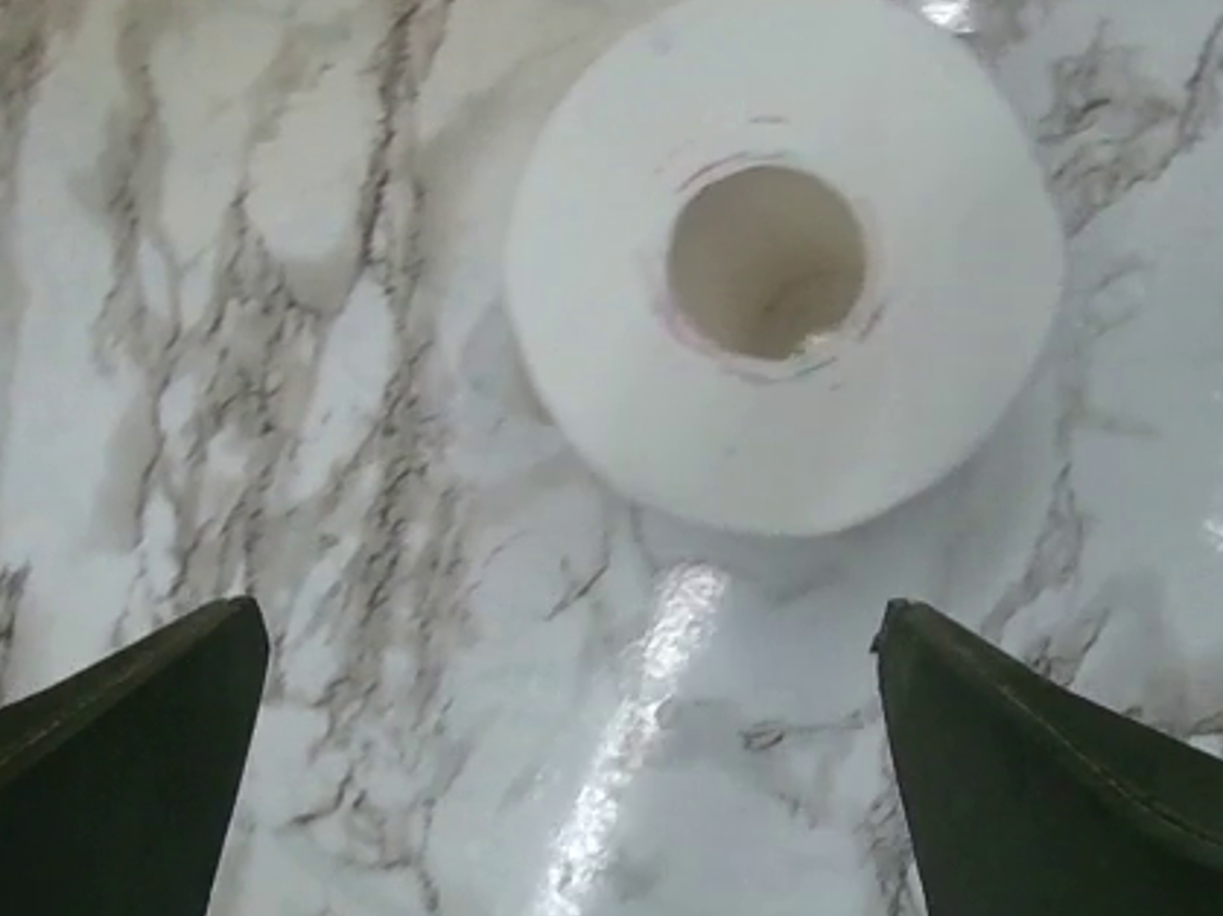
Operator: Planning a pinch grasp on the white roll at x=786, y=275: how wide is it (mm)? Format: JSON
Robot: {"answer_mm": 103}
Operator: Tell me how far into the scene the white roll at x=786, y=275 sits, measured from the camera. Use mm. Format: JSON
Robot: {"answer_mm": 234}
